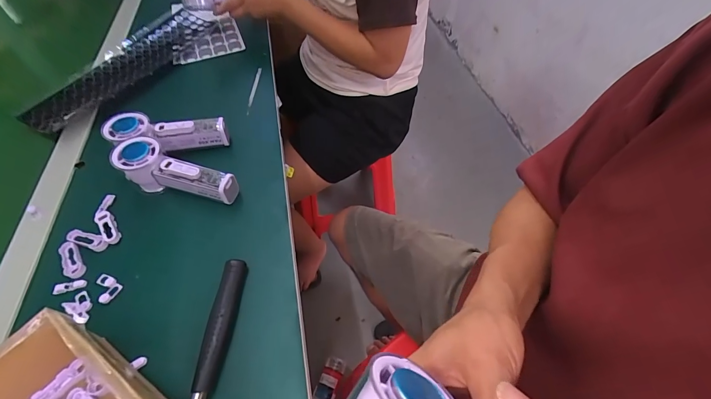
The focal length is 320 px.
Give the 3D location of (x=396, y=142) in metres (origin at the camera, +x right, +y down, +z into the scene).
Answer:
(0.098, -0.136, 0.773)

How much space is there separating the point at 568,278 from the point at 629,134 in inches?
4.87

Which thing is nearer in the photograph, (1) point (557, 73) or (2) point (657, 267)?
(2) point (657, 267)

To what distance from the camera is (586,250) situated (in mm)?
263

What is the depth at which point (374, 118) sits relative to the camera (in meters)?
0.727

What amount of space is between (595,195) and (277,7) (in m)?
0.596

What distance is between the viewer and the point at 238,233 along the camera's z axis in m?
0.405

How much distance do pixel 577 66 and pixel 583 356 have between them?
3.962 feet

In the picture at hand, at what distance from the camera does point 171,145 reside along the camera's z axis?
45.5 centimetres

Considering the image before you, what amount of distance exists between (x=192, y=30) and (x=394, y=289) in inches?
25.65

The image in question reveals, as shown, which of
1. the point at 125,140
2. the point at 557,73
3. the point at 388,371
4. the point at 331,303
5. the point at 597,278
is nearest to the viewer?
the point at 388,371

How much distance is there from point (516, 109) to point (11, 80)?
1.767 m

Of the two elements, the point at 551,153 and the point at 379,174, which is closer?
the point at 551,153

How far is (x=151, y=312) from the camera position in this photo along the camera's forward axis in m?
0.349

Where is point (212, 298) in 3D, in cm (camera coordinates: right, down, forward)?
(-16.2, 11.2, 36.5)

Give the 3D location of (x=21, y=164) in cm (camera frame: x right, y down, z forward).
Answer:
(-107.7, -11.2, 104.0)

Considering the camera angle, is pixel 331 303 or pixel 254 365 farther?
pixel 331 303

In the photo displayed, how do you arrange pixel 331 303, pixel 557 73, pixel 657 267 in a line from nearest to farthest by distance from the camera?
pixel 657 267 < pixel 331 303 < pixel 557 73

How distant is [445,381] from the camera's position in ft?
0.699

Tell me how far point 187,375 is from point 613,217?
39.5 cm

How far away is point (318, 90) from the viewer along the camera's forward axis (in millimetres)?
744

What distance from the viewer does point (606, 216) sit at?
0.254m

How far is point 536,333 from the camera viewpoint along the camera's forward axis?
29.3 cm
